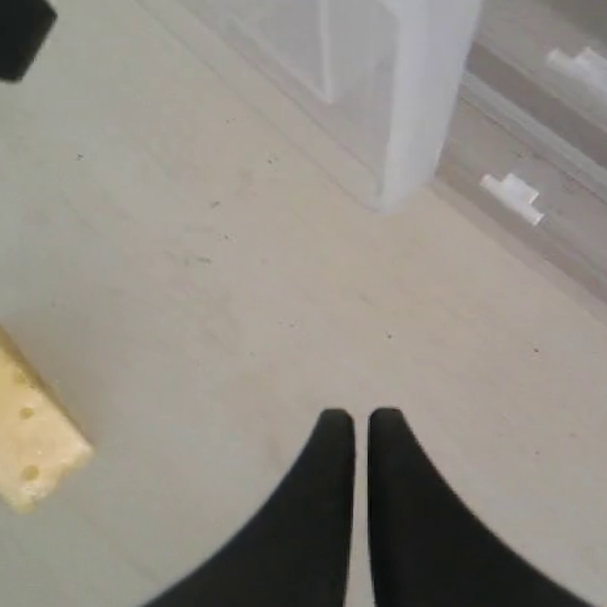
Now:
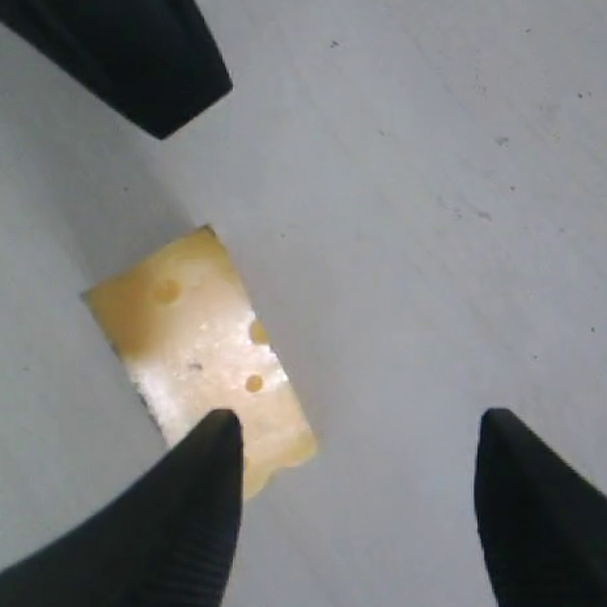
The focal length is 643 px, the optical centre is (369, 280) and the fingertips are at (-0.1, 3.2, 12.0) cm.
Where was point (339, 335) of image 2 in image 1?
[105, 369]
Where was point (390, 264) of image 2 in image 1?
[138, 309]
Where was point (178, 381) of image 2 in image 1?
out of view
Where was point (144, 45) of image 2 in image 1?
out of view
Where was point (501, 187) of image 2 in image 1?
[217, 238]
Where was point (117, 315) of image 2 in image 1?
out of view
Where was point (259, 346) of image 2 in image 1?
[23, 386]
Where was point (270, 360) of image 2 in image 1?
[34, 394]
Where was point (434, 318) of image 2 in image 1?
[175, 341]
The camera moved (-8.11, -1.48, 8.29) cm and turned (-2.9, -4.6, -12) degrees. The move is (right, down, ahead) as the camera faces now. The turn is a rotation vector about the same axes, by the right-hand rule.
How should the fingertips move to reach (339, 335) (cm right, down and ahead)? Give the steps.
In image 1: (105, 369)
Lens distortion: small
Corrected for the turn = (105, 369) rotated by (2.9, 4.6, 12) degrees = (155, 285)
Shift in x = 155 - 339 = -184 px
Pixels from centre = 155 - 369 = -214 px
Depth = (focal length * move right - pixels from centre * move ahead) / shift = (643 * (-8.11) - (-214) * 8.29) / (-184) = (-5214.73 - (-1774.06)) / (-184) = -3440.67 / (-184) = 18.7 cm
Right of the camera = (x - centre x) * depth / focal length = (339 - 369) * 18.7 / 643 = -0.9 cm
Down from the camera = (y - centre y) * depth / focal length = (335 - 280) * 18.7 / 643 = 1.6 cm
From the fingertips = (right, down, depth) - fingertips = (-0.9, 1.6, 18.7) - (-0.1, 3.2, 12.0) = (-0.8, -1.6, 6.7) cm
Is that point where the fingertips would close? no
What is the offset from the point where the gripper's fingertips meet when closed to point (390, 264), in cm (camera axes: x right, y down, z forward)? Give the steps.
In image 1: (138, 309)
Lens distortion: small
Corrected for the turn = (138, 309) rotated by (2.9, 4.6, 12) degrees = (197, 234)
Shift in x = 197 - 390 = -193 px
Pixels from centre = 197 - 369 = -172 px
Depth = (focal length * move right - pixels from centre * move ahead) / shift = (643 * (-8.11) - (-172) * 8.29) / (-193) = (-5214.73 - (-1425.88)) / (-193) = -3788.85 / (-193) = 19.6 cm
Right of the camera = (x - centre x) * depth / focal length = (390 - 369) * 19.6 / 643 = 0.6 cm
Down from the camera = (y - centre y) * depth / focal length = (264 - 280) * 19.6 / 643 = -0.5 cm
From the fingertips = (right, down, depth) - fingertips = (0.6, -0.5, 19.6) - (-0.1, 3.2, 12.0) = (0.7, -3.7, 7.6) cm
Is that point where the fingertips would close? no
